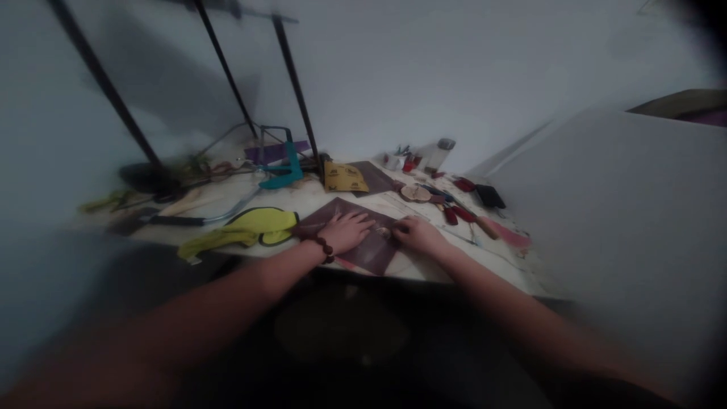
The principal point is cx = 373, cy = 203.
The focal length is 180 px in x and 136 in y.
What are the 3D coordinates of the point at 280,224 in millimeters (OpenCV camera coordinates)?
(-229, 70, 440)

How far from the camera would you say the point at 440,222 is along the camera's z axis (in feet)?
1.903

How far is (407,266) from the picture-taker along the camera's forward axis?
42.7cm

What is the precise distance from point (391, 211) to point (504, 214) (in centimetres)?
43.5

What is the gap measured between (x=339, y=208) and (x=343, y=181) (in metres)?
0.137

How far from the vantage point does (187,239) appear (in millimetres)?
388

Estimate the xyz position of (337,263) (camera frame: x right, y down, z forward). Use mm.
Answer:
(-82, 183, 410)

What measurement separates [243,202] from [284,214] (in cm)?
15.9

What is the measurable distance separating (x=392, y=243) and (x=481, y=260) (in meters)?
0.252

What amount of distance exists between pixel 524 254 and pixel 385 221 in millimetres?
432

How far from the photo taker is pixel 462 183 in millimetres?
787

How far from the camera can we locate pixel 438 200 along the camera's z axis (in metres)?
0.661

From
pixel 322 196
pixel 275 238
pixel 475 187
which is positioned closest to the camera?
pixel 275 238

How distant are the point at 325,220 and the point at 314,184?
0.692ft

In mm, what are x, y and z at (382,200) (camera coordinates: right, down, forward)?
(31, -12, 621)

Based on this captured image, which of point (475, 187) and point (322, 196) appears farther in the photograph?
point (475, 187)

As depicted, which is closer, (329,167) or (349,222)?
(349,222)

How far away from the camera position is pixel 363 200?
605 millimetres

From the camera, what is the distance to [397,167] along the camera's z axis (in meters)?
0.782

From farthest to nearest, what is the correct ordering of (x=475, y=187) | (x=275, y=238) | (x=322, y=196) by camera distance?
1. (x=475, y=187)
2. (x=322, y=196)
3. (x=275, y=238)

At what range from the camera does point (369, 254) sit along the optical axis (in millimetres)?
443

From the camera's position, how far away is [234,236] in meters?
0.396
